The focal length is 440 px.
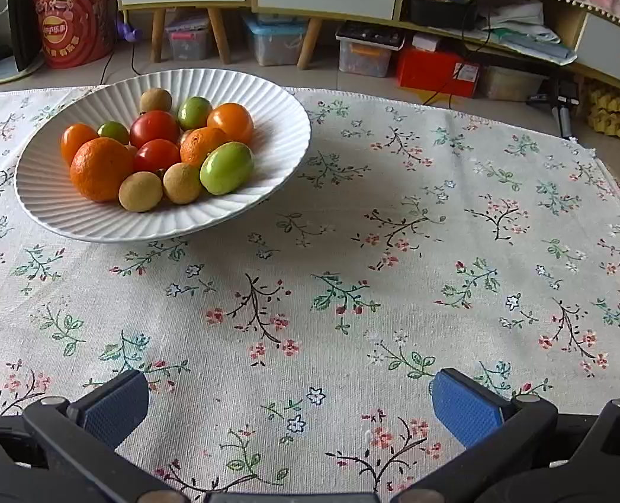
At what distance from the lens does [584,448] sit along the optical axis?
6.3 cm

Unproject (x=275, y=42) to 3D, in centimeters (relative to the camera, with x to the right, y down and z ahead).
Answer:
(-9.2, -58.6, 113.3)

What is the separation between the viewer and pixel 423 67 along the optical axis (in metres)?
1.11

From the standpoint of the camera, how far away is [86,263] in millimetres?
251

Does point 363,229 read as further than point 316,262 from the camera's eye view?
Yes

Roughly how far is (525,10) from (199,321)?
122.4 centimetres

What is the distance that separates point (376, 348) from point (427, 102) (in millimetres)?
1023

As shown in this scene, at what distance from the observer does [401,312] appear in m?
0.25

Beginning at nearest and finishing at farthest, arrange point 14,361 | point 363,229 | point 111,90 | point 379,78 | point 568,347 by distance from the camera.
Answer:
point 14,361
point 568,347
point 363,229
point 111,90
point 379,78

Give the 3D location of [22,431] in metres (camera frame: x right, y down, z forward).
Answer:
(-0.059, 0.037, 0.071)

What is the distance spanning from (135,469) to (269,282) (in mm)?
193

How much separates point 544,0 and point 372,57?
0.56 meters

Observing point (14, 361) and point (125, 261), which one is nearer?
point (14, 361)

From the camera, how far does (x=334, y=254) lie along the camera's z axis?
10.80 inches

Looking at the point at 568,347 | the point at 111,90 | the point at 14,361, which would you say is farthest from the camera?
the point at 111,90

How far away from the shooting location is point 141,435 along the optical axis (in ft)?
0.60

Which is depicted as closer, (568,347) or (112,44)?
(568,347)

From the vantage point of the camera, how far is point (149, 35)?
45.15 inches

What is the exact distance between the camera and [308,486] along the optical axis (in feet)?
0.58

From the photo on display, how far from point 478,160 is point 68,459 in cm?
37.5

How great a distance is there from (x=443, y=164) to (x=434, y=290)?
138 mm

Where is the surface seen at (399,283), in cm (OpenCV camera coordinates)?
(5.4, 1.9, 26.3)

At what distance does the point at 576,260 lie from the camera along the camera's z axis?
28.7 cm
